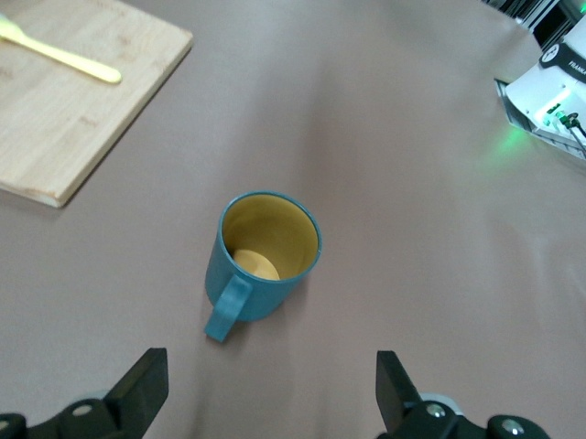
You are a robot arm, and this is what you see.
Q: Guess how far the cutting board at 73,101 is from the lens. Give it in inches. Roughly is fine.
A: 15 inches
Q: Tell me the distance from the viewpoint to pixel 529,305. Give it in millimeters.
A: 466 millimeters
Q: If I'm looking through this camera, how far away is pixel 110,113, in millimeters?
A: 379 millimeters
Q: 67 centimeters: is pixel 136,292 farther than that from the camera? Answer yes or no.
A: no
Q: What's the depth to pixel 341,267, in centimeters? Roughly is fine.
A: 40 centimeters
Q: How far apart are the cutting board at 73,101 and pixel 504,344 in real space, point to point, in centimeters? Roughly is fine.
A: 56 centimeters
